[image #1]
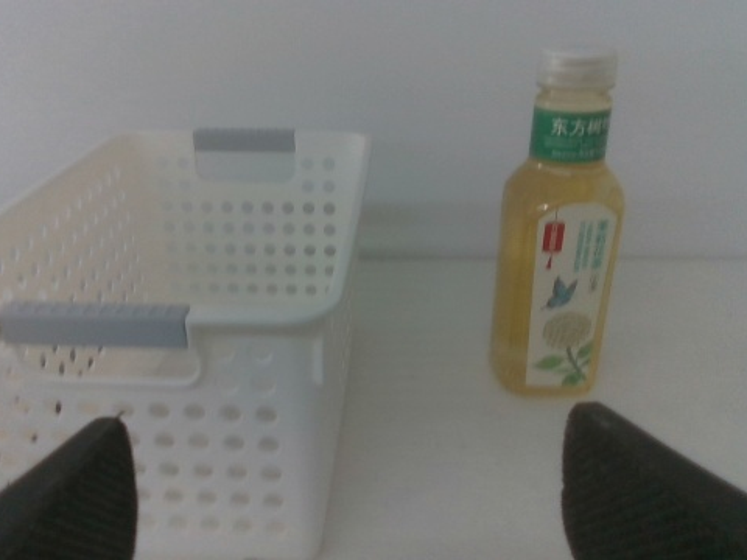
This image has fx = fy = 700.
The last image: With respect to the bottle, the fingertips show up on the left side of the frame.
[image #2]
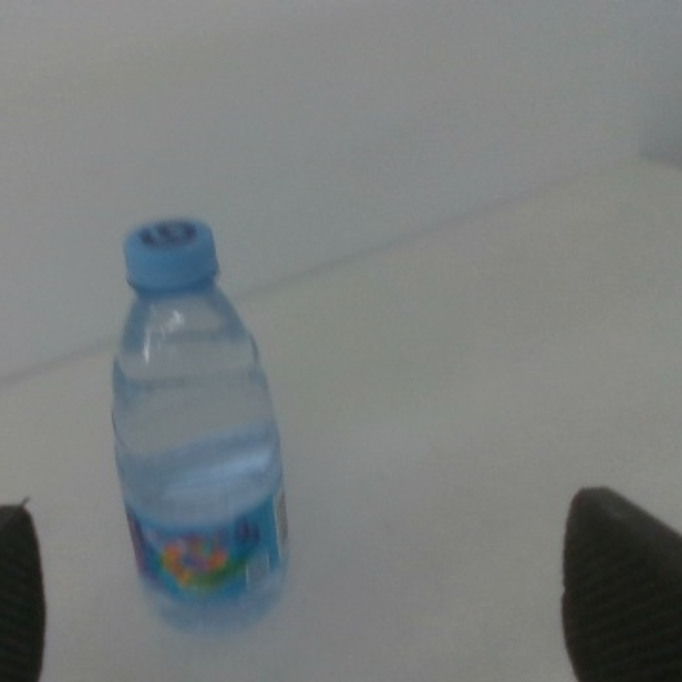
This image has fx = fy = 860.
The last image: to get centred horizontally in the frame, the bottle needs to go right.
